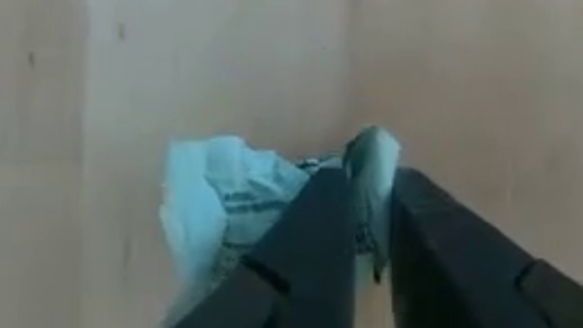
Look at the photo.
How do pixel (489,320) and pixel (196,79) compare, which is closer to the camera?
pixel (489,320)
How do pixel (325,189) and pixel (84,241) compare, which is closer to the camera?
pixel (325,189)
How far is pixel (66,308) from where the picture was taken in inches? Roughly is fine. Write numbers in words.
five inches
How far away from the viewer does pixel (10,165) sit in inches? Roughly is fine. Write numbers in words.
five inches
